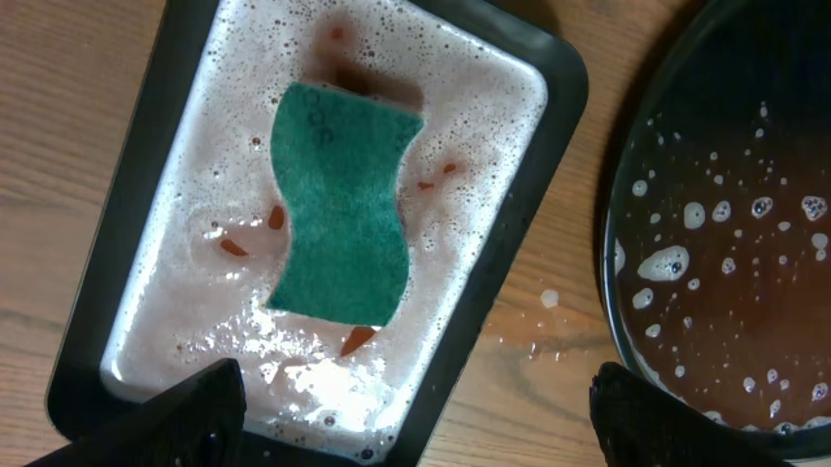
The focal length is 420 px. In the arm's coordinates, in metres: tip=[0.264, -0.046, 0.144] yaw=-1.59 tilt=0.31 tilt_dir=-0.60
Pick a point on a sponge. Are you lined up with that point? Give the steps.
Sponge: at (340, 206)
Where the gripper would land: (373, 253)
Error right in the picture ~ -0.015 m
Error up in the picture ~ 0.025 m
Picture right, in the arm's axes = (cos(yaw), sin(yaw)) = (cos(-1.59), sin(-1.59)) = (-0.019, -1.000)
Picture up, in the arm's axes = (-sin(yaw), cos(yaw)) = (1.000, -0.019)
Move = error right * picture right + error up * picture up = -0.015 * (-0.019, -1.000) + 0.025 * (1.000, -0.019) = (0.025, 0.015) m
Goal = tip + move = (0.264, -0.046) + (0.025, 0.015) = (0.289, -0.031) m
Length of the move = sqrt(0.025**2 + 0.015**2) = 0.029 m
Lined up (within 0.02 m)? 0.029 >= 0.02, so no
